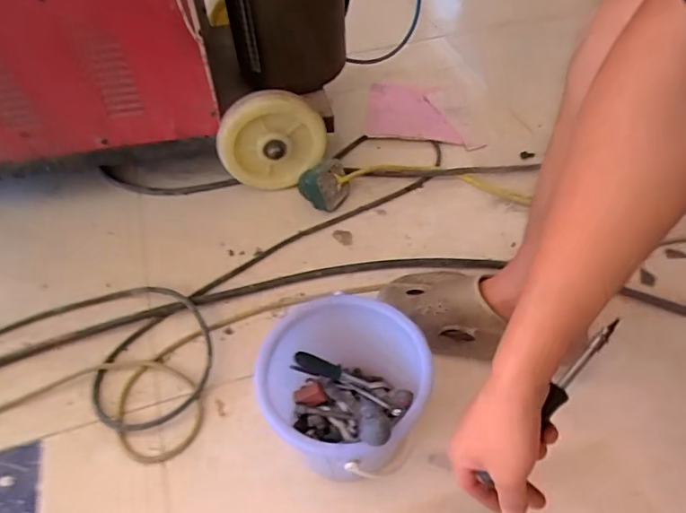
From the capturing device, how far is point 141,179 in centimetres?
100.4

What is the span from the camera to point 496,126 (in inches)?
42.05

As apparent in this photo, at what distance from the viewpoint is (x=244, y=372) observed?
2.447 feet

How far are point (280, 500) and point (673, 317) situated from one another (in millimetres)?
624

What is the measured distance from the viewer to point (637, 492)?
24.97 inches

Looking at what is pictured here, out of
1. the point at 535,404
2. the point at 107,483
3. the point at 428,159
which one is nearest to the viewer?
the point at 535,404

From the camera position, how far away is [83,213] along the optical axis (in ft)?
2.990

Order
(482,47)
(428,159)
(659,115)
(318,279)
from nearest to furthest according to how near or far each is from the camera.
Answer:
(659,115) < (318,279) < (428,159) < (482,47)

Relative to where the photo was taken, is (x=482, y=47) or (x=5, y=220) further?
(x=482, y=47)

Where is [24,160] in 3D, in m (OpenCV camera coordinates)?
(-0.543, -0.163, 0.881)

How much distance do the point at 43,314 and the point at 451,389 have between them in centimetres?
63.1

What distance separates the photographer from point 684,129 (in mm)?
268

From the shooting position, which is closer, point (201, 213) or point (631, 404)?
point (631, 404)

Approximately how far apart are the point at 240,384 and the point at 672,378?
0.605 m

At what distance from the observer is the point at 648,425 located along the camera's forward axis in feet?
2.233

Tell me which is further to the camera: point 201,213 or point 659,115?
point 201,213

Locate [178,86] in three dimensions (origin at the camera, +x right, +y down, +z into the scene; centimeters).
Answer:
(-26.6, -27.5, 83.3)

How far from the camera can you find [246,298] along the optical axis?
0.818m

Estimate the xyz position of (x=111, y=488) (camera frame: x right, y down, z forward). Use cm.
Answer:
(-28.9, 29.0, 64.5)

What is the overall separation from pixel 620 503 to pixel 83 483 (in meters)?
0.665

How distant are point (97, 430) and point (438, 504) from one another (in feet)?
1.501

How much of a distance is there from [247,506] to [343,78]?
0.926 metres

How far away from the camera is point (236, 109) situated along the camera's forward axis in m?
0.867
